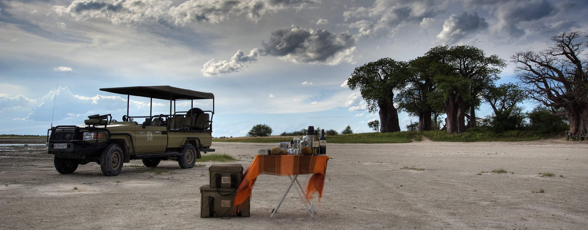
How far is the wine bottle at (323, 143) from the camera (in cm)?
604.3
